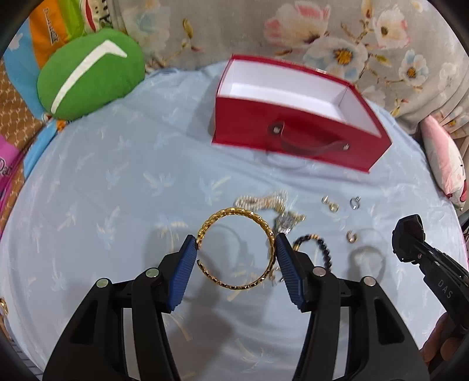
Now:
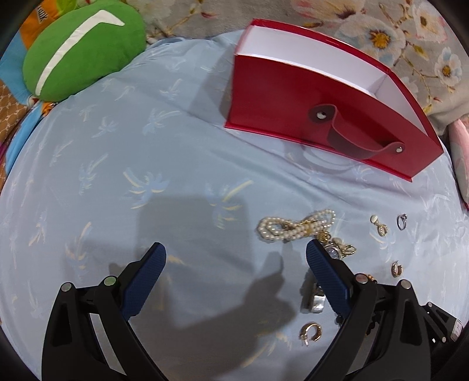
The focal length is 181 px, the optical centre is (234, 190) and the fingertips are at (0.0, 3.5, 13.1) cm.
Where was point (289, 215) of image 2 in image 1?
[254, 194]
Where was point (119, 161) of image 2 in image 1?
[138, 167]
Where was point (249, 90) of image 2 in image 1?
[227, 118]
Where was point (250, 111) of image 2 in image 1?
[228, 131]
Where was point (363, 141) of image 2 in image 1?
[309, 144]
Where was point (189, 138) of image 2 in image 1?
[188, 151]
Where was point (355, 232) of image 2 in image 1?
[307, 207]
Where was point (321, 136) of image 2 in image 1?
[278, 144]
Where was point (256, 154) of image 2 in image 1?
[233, 160]
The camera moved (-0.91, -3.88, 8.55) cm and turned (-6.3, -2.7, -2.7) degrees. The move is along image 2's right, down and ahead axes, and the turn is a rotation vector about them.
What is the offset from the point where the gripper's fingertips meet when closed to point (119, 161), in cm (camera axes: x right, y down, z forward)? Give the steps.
Match in image 1: (138, 167)
Lens distortion: too large to triangulate
Estimated depth ≈ 16.7 cm
Right of the camera ≈ -12.6 cm
Down from the camera ≈ -3.2 cm
Offset = (right, down, depth) - fingertips = (-12.6, -3.2, 16.7) - (0.0, 3.5, 13.1) = (-12.6, -6.7, 3.6) cm
Between the fingers? no
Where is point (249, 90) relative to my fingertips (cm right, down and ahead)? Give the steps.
Match in image 1: (227, 118)
Lens distortion: too large to triangulate
Estimated depth ≈ 15.6 cm
Right of the camera ≈ 1.5 cm
Down from the camera ≈ -9.7 cm
Offset = (right, down, depth) - fingertips = (1.5, -9.7, 15.6) - (0.0, 3.5, 13.1) = (1.5, -13.2, 2.5) cm
Between the fingers? no
